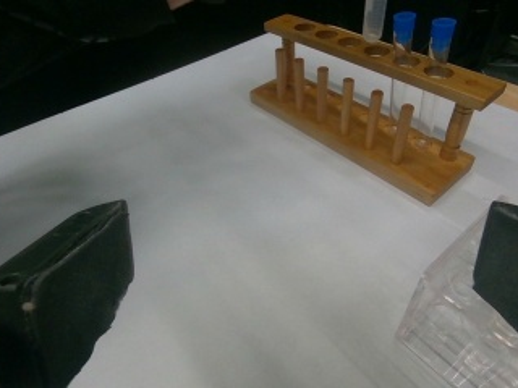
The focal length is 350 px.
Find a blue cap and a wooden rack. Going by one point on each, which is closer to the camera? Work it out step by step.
Blue cap: pixel (403, 18), depth ≈ 27.1 cm
Wooden rack: pixel (347, 125), depth ≈ 33.2 cm
Compare the depths: 27.1 < 33.2
Closer: blue cap
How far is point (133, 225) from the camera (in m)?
0.300
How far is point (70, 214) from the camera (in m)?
0.314
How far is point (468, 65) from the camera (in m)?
1.570
